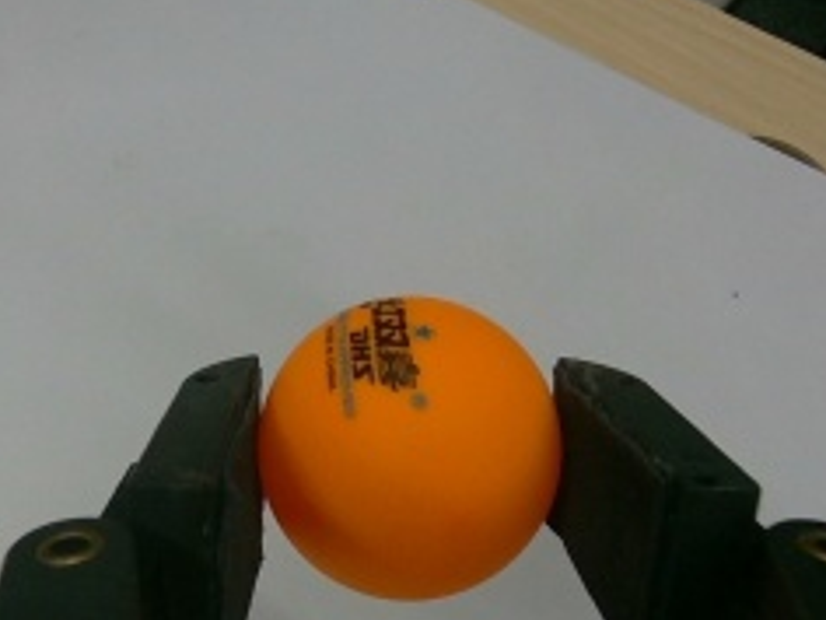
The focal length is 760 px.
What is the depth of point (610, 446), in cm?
8.1
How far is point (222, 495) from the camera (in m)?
0.07
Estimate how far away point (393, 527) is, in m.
0.08
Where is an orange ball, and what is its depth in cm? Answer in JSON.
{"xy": [411, 443], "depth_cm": 8.1}
